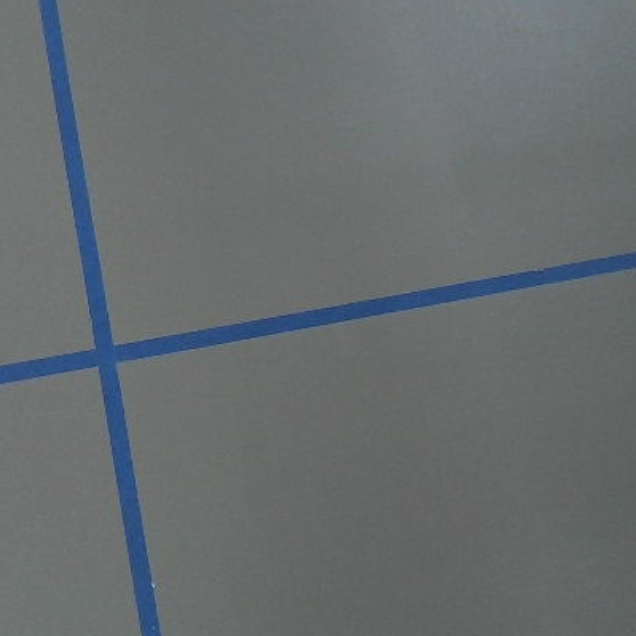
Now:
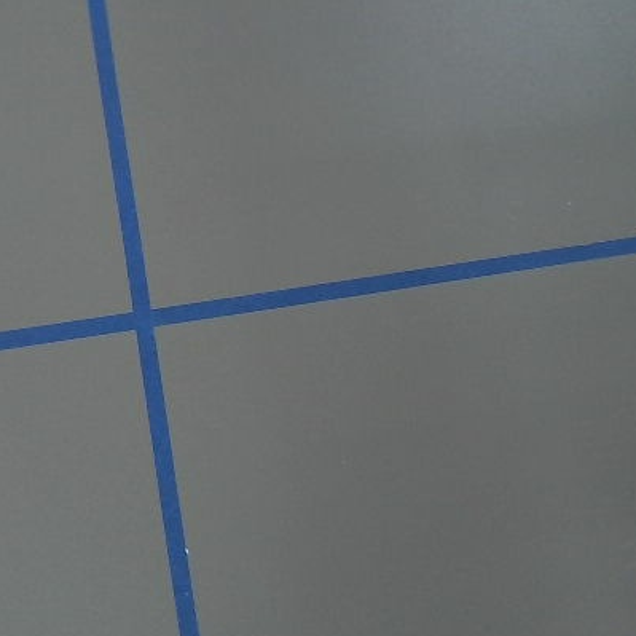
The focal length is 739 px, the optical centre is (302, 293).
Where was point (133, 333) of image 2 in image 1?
[95, 370]
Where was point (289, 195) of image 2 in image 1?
[248, 229]
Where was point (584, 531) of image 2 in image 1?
[545, 552]
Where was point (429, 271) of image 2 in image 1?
[387, 300]
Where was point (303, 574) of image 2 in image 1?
[269, 604]
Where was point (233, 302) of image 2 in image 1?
[195, 336]
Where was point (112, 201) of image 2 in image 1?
[73, 240]
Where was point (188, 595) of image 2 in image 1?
[156, 629]
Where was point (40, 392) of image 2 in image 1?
[4, 431]
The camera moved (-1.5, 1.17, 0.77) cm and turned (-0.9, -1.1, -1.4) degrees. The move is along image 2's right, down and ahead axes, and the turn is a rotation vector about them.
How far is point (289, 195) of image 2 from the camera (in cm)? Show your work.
Match in image 1: (248, 229)
Lens distortion: small
Without the rotation = (248, 229) rotated by (0.9, 1.1, 1.4) degrees = (264, 216)
Parallax in x = 264 - 289 = -25 px
Pixels from centre = 264 - 302 = -38 px
Depth = (focal length · move right - pixels from centre · move ahead) / parallax = (739 · (-1.5) - (-38) · 0.77) / (-25) = (-1108.5 - (-29.26)) / (-25) = -1079.24 / (-25) = 43.2 cm
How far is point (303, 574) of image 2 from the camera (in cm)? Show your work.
Match in image 1: (269, 604)
Lens distortion: small
Without the rotation = (269, 604) rotated by (0.9, 1.1, 1.4) degrees = (276, 589)
Parallax in x = 276 - 303 = -27 px
Pixels from centre = 276 - 302 = -26 px
Depth = (focal length · move right - pixels from centre · move ahead) / parallax = (739 · (-1.5) - (-26) · 0.77) / (-27) = (-1108.5 - (-20.02)) / (-27) = -1088.48 / (-27) = 40.3 cm
